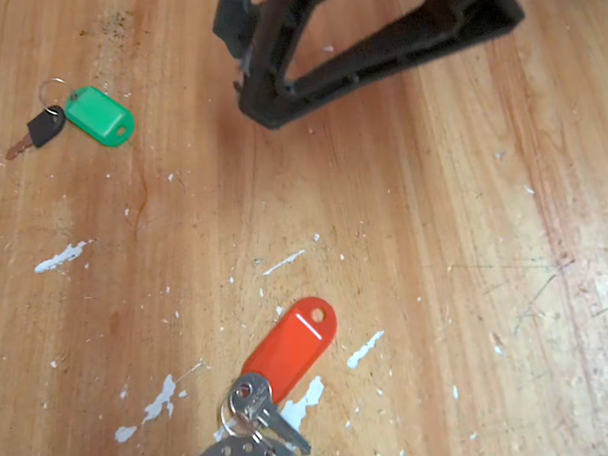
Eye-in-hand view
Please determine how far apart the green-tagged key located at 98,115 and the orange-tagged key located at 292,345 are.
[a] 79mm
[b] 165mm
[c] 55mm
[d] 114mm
[b] 165mm
